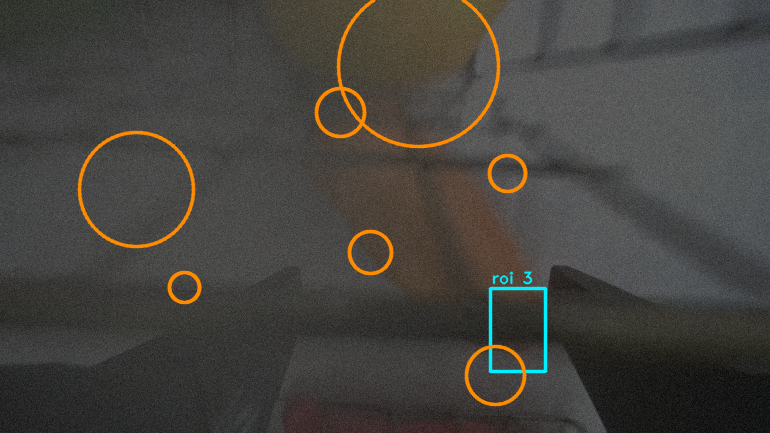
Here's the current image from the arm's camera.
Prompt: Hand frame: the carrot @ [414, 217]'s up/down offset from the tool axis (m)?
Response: up 0.011

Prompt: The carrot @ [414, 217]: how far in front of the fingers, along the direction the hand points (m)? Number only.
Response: 0.025

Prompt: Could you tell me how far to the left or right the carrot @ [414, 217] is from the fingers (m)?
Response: left 0.002

